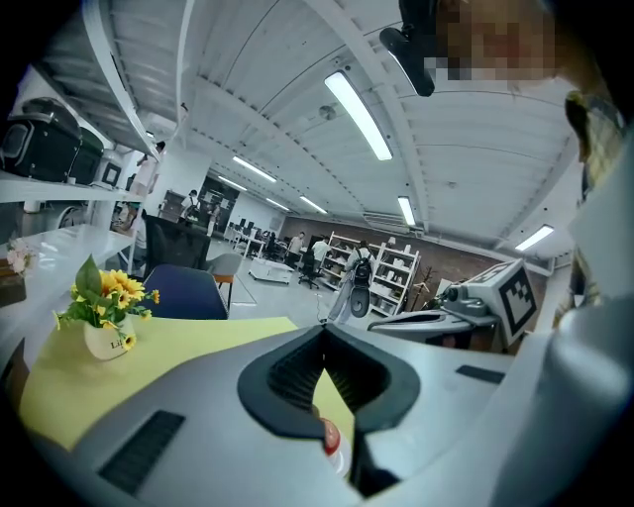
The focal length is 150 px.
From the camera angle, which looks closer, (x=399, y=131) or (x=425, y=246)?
(x=399, y=131)

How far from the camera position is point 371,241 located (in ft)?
15.59

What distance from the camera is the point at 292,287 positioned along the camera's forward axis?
12.218 ft

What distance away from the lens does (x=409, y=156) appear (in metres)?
1.67

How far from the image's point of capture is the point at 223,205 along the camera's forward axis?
462.3 cm

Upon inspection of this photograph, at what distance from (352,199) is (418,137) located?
276.0cm

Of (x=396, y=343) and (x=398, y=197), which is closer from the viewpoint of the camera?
(x=396, y=343)

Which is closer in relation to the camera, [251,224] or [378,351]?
[378,351]

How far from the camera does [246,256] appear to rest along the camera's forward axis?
15.317 ft

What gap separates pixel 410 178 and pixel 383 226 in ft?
8.15

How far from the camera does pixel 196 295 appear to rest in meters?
0.58

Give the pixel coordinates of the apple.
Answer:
(329, 437)

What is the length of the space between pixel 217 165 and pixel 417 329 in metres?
6.47

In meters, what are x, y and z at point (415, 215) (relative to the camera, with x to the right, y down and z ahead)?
(2.553, -0.993, 3.496)

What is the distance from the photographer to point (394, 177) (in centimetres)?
253.0

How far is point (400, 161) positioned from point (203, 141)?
4.95 m

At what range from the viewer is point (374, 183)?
300.4 cm

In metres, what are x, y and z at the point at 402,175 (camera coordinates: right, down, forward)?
(1.535, -1.416, 2.358)
